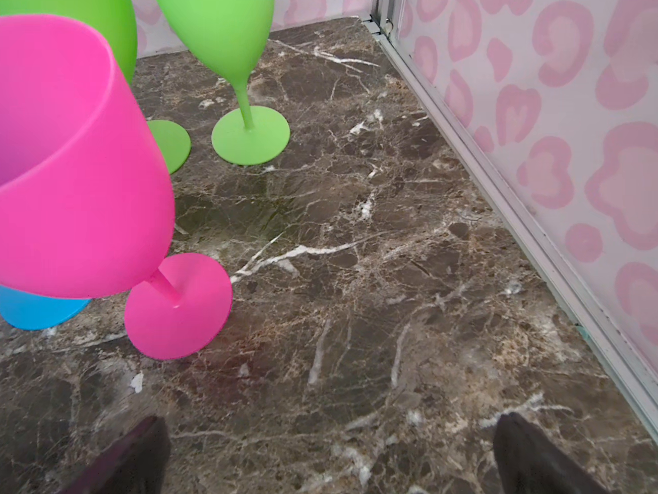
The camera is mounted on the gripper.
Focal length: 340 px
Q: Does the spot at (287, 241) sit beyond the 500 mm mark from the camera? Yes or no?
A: no
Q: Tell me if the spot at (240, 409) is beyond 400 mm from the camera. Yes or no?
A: no
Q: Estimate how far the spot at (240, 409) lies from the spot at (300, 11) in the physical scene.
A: 452 mm
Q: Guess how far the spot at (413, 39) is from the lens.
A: 456 mm
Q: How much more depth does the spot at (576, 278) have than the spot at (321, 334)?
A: 75 mm
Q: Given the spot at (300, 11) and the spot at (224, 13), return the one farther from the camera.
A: the spot at (300, 11)
